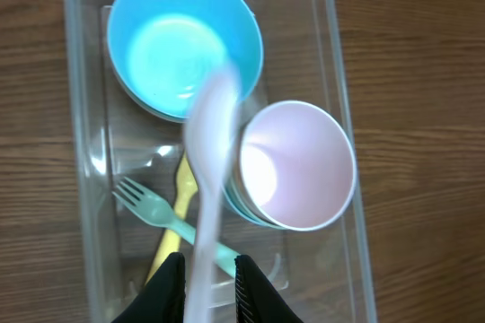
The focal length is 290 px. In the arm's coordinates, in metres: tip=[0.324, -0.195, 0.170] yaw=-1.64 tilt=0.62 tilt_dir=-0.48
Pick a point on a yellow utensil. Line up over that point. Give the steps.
Yellow utensil: at (182, 183)
Spot straight below the gripper: (157, 219)
Offset right in the image ≈ 0.022 m
Offset up in the image ≈ 0.033 m
Image right, in the arm's axes = (cos(yaw), sin(yaw)) = (cos(-1.64), sin(-1.64)) = (-0.069, -0.998)
Image up, in the arm's axes = (-sin(yaw), cos(yaw)) = (0.998, -0.069)
Move = offset right · image right + offset up · image up = 0.022 · (-0.069, -0.998) + 0.033 · (0.998, -0.069) = (0.031, -0.024) m
Target = tip + move = (0.324, -0.195) + (0.031, -0.024) = (0.355, -0.219) m
Distance to move = √(0.031² + (-0.024)²) = 0.039 m
Lined up before moving (within 0.02 m)? 0.039 ≥ 0.02, so no
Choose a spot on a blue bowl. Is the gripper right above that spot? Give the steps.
Blue bowl: at (166, 62)
Spot straight below the gripper: (157, 219)
Offset right in the image ≈ 0.002 m
Offset up in the image ≈ 0.138 m
Image right, in the arm's axes = (cos(yaw), sin(yaw)) = (cos(-1.64), sin(-1.64)) = (-0.069, -0.998)
Image up, in the arm's axes = (-sin(yaw), cos(yaw)) = (0.998, -0.069)
Move = offset right · image right + offset up · image up = 0.002 · (-0.069, -0.998) + 0.138 · (0.998, -0.069) = (0.138, -0.012) m
Target = tip + move = (0.324, -0.195) + (0.138, -0.012) = (0.462, -0.207) m
Distance to move = √(0.138² + (-0.012)²) = 0.139 m
Lined up (within 0.02 m)? 0.139 ≥ 0.02, so no
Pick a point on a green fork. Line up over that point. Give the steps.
Green fork: at (144, 205)
Spot straight below the gripper: (157, 219)
Offset right in the image ≈ -0.012 m
Offset up in the image ≈ 0.012 m
Image right, in the arm's axes = (cos(yaw), sin(yaw)) = (cos(-1.64), sin(-1.64)) = (-0.069, -0.998)
Image up, in the arm's axes = (-sin(yaw), cos(yaw)) = (0.998, -0.069)
Move = offset right · image right + offset up · image up = -0.012 · (-0.069, -0.998) + 0.012 · (0.998, -0.069) = (0.013, 0.011) m
Target = tip + move = (0.324, -0.195) + (0.013, 0.011) = (0.337, -0.184) m
Distance to move = √(0.013² + 0.011²) = 0.017 m
Lined up before moving (within 0.02 m)? 0.017 < 0.02, so yes
